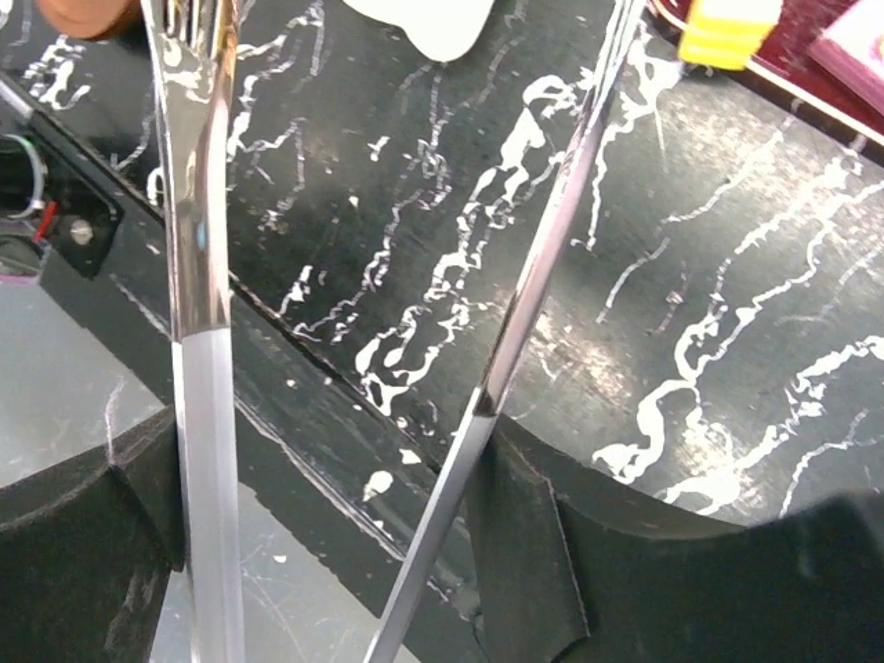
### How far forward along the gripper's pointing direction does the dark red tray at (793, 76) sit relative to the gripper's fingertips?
The dark red tray is 16.0 cm ahead.

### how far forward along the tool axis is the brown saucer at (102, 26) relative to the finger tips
32.5 cm along the approach axis.

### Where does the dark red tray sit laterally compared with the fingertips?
From here, 19.2 cm right.

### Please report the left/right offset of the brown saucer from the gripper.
Something like 15.7 cm left.

